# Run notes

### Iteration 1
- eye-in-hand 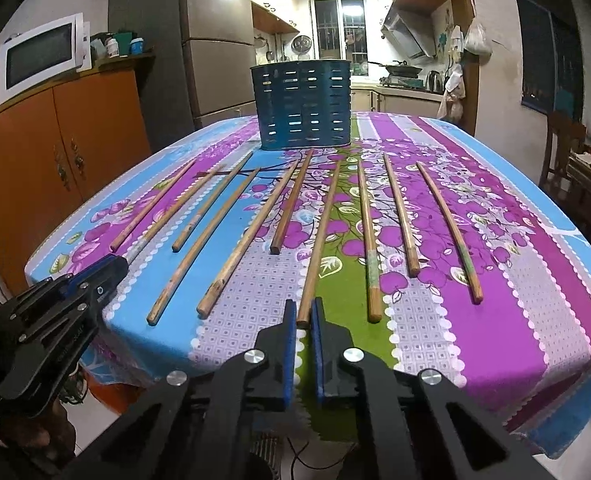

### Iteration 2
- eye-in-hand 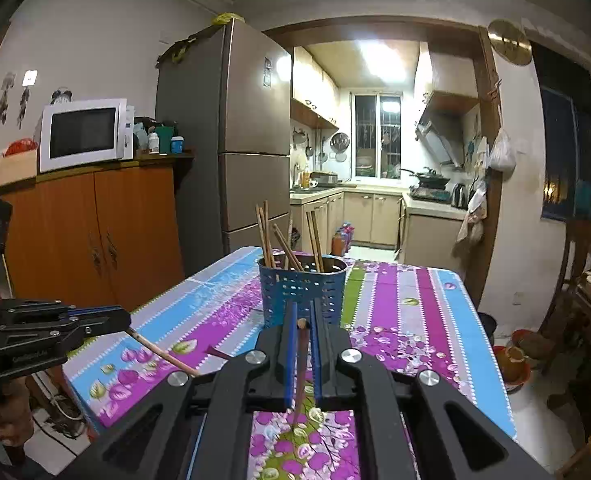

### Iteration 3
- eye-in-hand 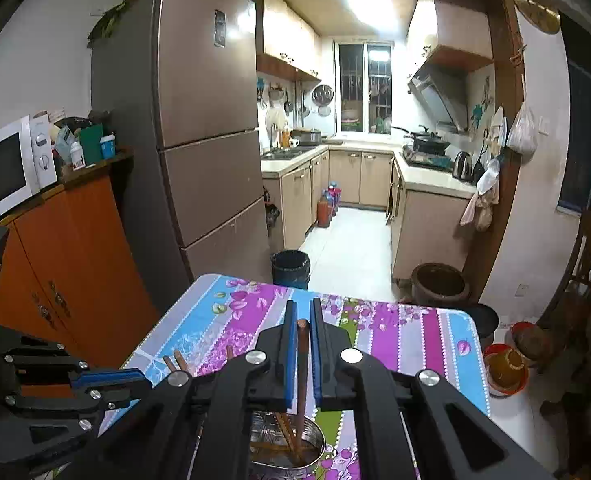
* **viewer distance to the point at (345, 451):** 285 millimeters
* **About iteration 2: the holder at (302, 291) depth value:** 404 millimeters
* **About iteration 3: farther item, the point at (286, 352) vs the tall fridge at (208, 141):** the tall fridge at (208, 141)
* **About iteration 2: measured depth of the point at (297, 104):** 2154 millimeters
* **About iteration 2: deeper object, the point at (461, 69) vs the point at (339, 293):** the point at (461, 69)
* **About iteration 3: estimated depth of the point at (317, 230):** 2621 millimeters
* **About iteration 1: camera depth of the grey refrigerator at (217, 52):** 846 millimeters
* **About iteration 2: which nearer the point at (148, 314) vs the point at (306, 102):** the point at (148, 314)
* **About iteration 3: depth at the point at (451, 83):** 1407 millimeters
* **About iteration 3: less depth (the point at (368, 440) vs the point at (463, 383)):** the point at (368, 440)
